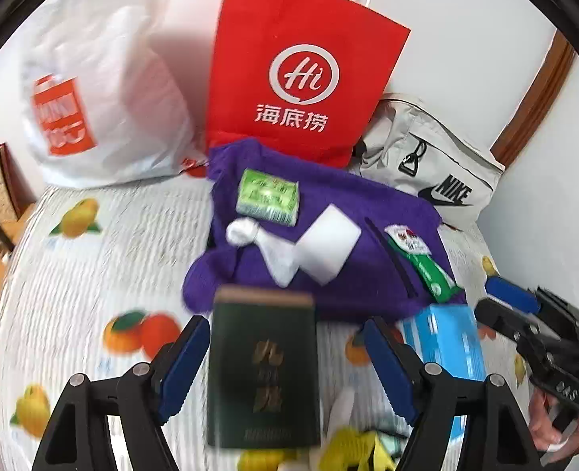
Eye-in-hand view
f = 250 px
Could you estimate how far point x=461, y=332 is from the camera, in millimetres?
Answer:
208
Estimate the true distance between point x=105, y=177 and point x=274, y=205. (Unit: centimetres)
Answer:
22.1
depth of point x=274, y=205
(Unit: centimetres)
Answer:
28.0
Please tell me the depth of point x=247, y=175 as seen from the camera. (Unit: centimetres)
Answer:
28.2
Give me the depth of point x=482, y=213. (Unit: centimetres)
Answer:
58.3
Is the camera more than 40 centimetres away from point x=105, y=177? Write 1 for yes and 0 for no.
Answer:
0
